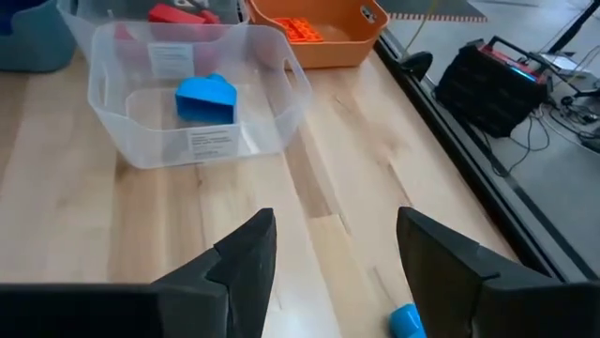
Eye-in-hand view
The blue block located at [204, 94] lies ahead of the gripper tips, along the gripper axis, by 245 mm.
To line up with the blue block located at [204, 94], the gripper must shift left.
